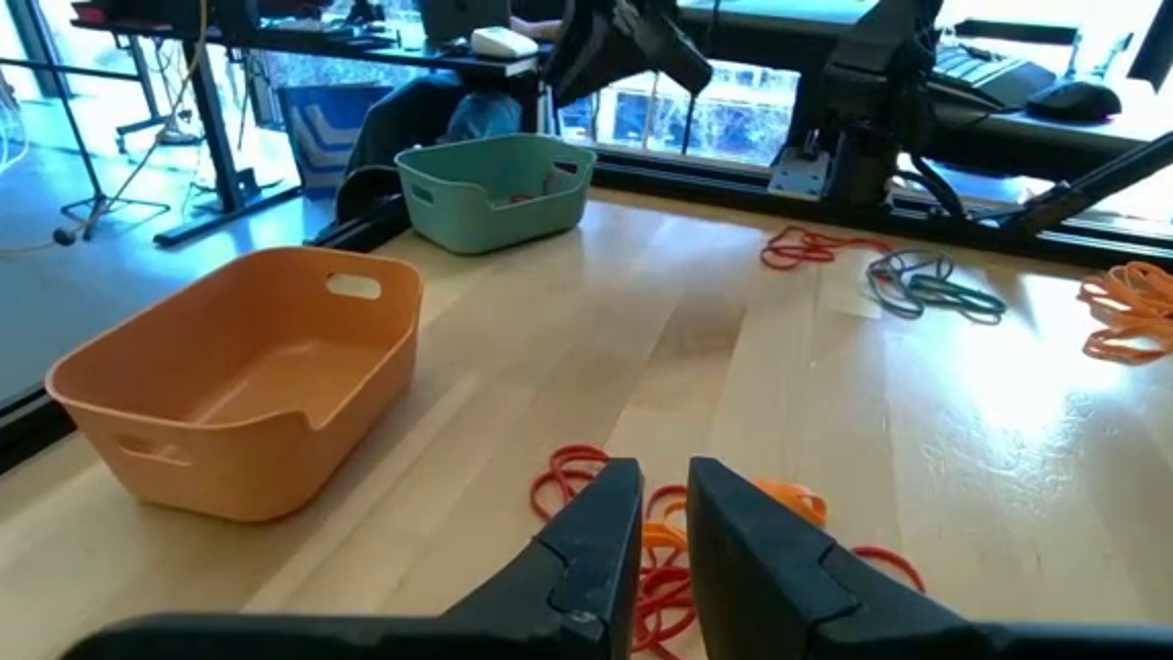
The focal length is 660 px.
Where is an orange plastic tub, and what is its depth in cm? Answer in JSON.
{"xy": [227, 395], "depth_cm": 33.5}
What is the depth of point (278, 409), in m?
0.332
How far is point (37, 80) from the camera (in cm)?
343.3
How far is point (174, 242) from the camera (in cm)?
238.6
